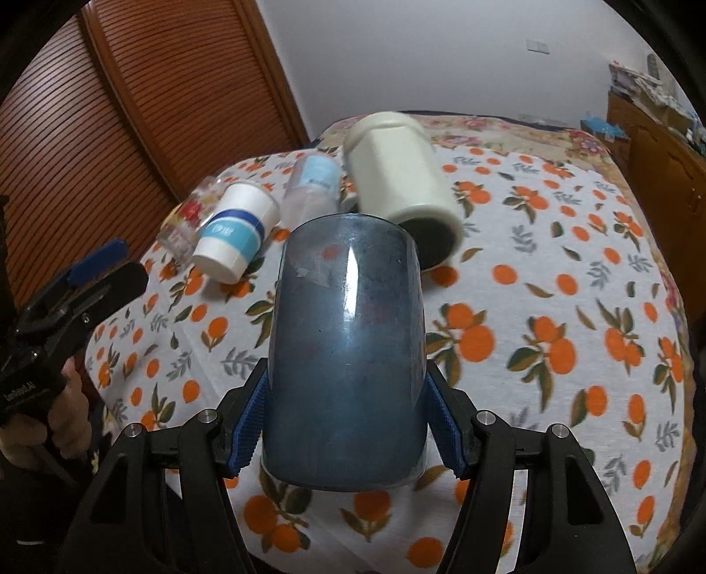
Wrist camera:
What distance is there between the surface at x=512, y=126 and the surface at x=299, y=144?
42.7 inches.

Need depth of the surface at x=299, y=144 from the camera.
50.2 inches.

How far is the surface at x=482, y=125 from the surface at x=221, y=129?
43.3 inches.

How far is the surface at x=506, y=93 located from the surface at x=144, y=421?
92.1 inches.

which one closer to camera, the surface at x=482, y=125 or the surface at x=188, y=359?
The surface at x=188, y=359.

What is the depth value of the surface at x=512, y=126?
35.4 inches.

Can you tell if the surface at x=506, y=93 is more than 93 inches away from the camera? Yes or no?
No.

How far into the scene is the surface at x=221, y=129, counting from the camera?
32.5 inches.

